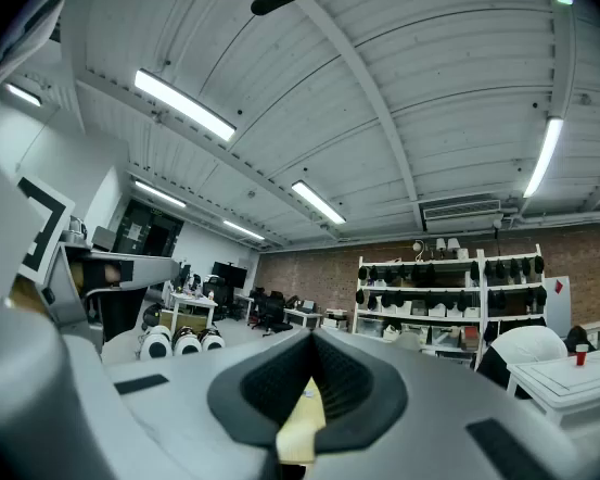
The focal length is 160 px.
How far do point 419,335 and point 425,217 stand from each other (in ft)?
6.071

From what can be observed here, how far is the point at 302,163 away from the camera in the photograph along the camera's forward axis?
225.5 cm

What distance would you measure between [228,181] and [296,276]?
311.2 cm

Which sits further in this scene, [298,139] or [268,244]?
[268,244]

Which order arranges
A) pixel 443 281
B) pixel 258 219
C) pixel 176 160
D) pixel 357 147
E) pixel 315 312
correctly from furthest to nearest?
1. pixel 258 219
2. pixel 315 312
3. pixel 176 160
4. pixel 443 281
5. pixel 357 147

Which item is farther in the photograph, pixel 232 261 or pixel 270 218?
pixel 232 261

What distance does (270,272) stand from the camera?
5.708m

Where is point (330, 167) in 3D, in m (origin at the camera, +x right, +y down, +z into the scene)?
(0.423, -1.037, 2.219)

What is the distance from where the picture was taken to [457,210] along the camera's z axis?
1.915 m

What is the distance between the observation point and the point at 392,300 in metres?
2.245

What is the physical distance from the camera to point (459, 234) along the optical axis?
88.00 inches

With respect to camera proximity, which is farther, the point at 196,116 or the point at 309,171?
the point at 309,171

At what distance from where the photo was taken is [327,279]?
4.012 meters

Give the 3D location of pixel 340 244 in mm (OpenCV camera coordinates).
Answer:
(1018, 122, 4063)

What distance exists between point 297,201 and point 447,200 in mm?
2647

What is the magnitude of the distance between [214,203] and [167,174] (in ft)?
4.237

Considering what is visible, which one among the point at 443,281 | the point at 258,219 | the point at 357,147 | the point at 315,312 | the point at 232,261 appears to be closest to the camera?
the point at 357,147

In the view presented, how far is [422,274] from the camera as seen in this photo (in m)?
2.112

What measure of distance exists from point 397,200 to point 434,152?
3.521 feet

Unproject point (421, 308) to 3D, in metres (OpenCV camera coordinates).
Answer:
(1.775, 1.005, 1.917)

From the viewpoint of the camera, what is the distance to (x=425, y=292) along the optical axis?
198.1cm

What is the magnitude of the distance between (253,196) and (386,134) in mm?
2626

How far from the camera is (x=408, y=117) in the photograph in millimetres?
1254
